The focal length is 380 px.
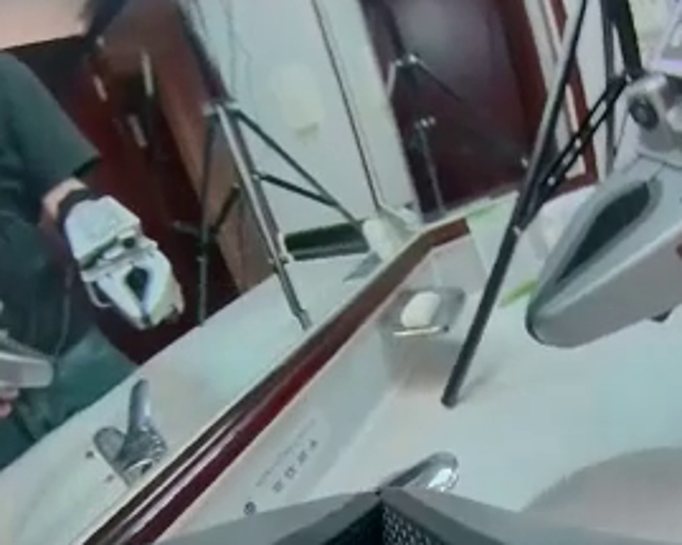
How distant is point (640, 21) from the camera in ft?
1.495

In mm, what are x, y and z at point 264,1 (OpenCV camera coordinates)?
(-193, -661, 832)

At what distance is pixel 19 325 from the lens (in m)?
0.573

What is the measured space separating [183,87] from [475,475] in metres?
1.627

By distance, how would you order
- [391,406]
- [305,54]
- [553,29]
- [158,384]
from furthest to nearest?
[305,54], [158,384], [553,29], [391,406]

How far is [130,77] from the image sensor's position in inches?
56.31

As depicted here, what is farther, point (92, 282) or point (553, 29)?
point (553, 29)

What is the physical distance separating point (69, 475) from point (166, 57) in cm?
149.2

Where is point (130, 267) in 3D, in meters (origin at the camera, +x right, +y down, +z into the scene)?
(-0.282, -0.009, 0.486)

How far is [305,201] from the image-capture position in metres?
0.983

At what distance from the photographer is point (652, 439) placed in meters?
0.245

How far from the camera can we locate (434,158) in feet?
2.624

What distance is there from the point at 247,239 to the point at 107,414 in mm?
743

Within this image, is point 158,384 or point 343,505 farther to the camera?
point 158,384

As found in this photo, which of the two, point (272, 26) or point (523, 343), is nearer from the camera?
point (523, 343)

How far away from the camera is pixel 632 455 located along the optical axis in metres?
0.243

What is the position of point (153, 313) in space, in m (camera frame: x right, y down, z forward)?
(-0.239, 0.049, 0.464)

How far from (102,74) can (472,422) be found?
6.133 feet

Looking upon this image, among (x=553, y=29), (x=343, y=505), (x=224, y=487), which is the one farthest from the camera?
(x=553, y=29)

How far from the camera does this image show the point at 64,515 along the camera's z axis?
392 mm

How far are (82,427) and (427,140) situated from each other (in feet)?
2.887

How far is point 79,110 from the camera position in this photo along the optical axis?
136.3 centimetres

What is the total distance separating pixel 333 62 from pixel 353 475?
83.9 cm
